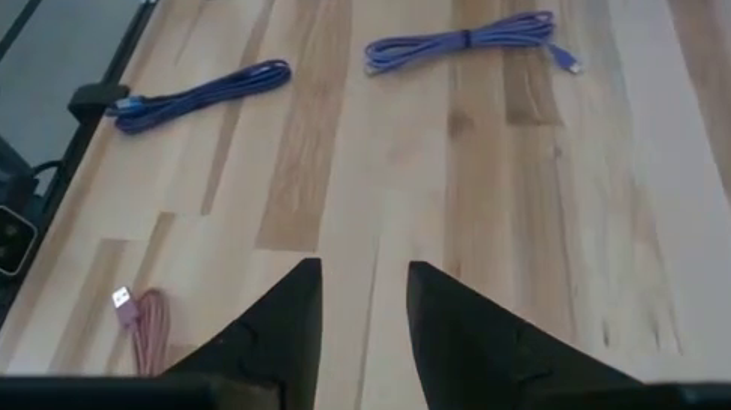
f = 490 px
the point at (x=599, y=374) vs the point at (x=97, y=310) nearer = The point at (x=599, y=374)
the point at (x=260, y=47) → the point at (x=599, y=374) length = 45.5 cm
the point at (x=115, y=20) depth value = 59.1 cm
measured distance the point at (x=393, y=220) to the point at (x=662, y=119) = 20.8 cm
